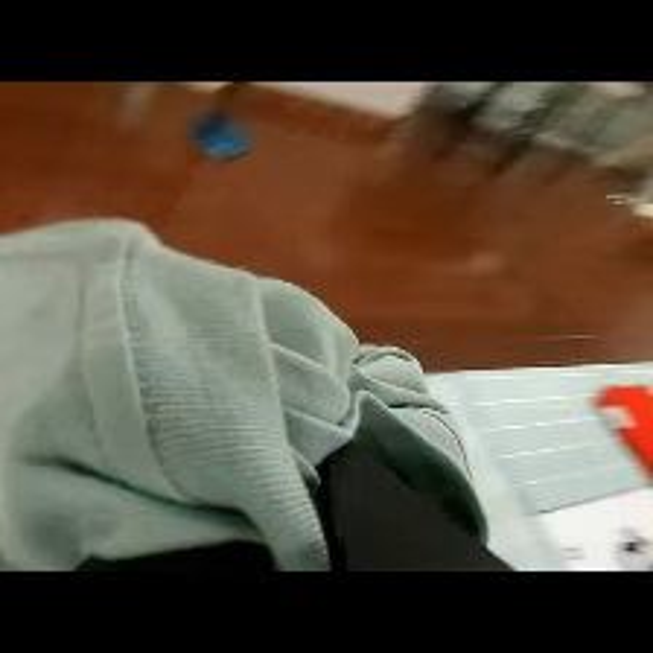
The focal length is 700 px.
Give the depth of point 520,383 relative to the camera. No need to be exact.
Approx. 121 cm.
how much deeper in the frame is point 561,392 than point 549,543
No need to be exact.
Approx. 28 cm.
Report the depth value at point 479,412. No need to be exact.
Approx. 110 cm.
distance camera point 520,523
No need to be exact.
Approx. 98 cm.
